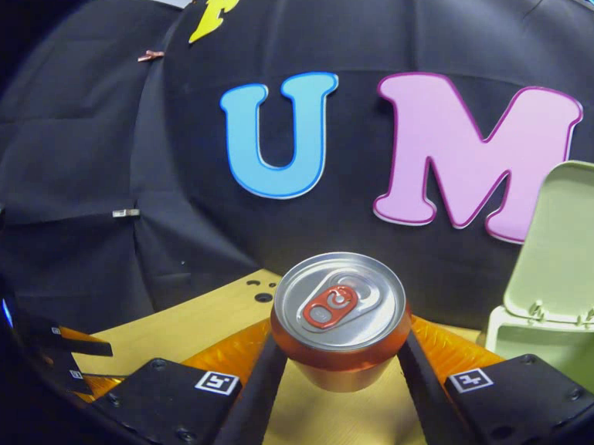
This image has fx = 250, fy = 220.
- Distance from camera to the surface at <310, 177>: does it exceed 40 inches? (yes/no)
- No.
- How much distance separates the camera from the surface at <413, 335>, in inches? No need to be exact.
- 4 inches, roughly.
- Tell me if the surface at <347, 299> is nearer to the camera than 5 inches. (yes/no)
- Yes.
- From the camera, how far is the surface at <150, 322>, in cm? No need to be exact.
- That's 58 centimetres.
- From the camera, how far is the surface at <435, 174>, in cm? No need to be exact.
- It's about 36 centimetres away.
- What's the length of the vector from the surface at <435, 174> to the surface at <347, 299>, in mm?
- Roughly 359 millimetres.
